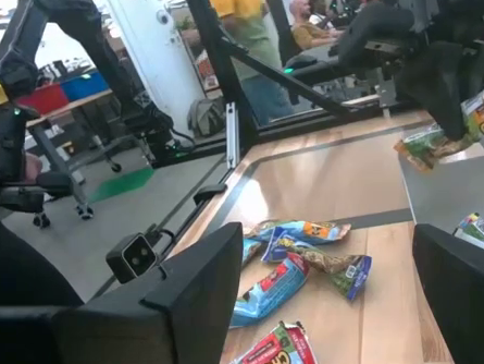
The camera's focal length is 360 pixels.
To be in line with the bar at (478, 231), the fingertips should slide 14.3 cm to the right.
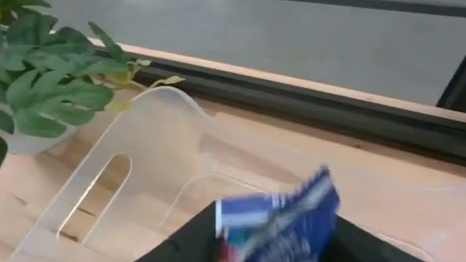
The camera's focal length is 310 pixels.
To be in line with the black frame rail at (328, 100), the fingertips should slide 6.1 cm to the right.
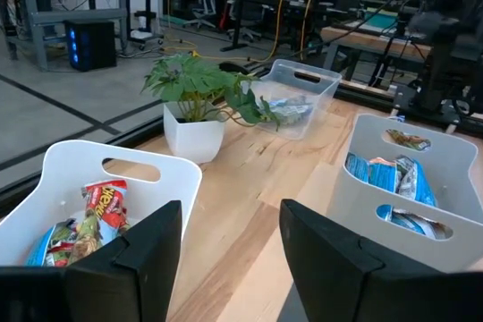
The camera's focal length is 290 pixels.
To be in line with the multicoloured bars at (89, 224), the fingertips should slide 10.1 cm to the left.
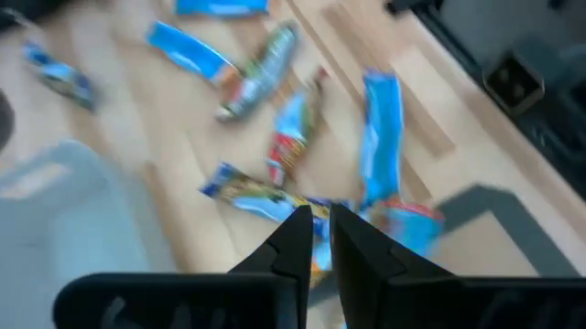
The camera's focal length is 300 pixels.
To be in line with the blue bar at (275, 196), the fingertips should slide 2.8 cm to the left.
